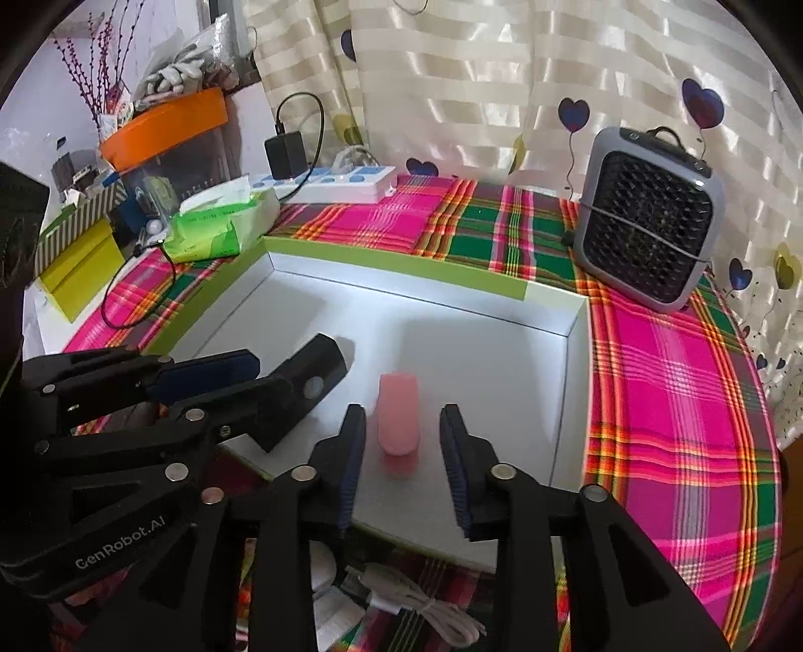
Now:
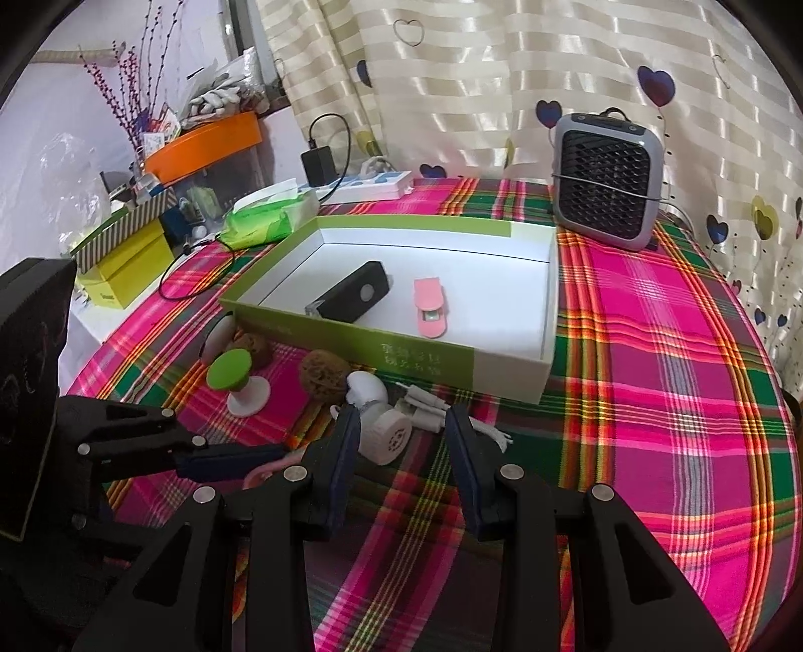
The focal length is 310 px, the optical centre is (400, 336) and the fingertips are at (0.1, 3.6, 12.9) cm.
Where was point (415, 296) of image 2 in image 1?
[379, 413]
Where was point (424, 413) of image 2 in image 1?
[380, 597]
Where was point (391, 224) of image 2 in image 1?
[360, 261]
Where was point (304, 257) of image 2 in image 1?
[249, 290]
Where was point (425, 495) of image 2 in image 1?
out of view
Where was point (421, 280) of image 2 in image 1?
[391, 377]
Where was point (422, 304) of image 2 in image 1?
[388, 440]
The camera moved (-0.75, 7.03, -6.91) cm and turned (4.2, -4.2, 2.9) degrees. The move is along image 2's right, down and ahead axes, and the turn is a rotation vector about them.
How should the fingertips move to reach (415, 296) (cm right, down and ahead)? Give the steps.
In image 1: (379, 413)
Lens distortion: small
With the camera's turn undone = (379, 413) rotated by (-4.2, 4.2, -2.9) degrees = (406, 438)
Shift in y = 438 - 296 = 142 px
Pixels from centre = 438 - 336 = 102 px
Depth = (focal length * move down - pixels from centre * move ahead) / shift = (310 * 7.03 - 102 * (-6.91)) / 142 = (2179.3 - (-704.82)) / 142 = 2884.12 / 142 = 20.3 cm
Right of the camera = (x - centre x) * depth / focal length = (415 - 400) * 20.3 / 310 = 1.0 cm
Down from the camera = (y - centre y) * depth / focal length = (296 - 336) * 20.3 / 310 = -2.6 cm
From the fingertips = (right, down, depth) - fingertips = (1.0, -2.6, 20.3) - (0.1, 3.6, 12.9) = (0.9, -6.2, 7.4) cm
Between the fingers? no
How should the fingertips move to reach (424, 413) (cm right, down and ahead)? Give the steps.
In image 1: (380, 597)
Lens distortion: too large to triangulate
Depth by eye ≈ 15.2 cm
Right of the camera = (x - centre x) * depth / focal length = (424 - 400) * 15.2 / 310 = 1.2 cm
Down from the camera = (y - centre y) * depth / focal length = (413 - 336) * 15.2 / 310 = 3.8 cm
From the fingertips = (right, down, depth) - fingertips = (1.2, 3.8, 15.2) - (0.1, 3.6, 12.9) = (1.1, 0.2, 2.3) cm
Between the fingers? no
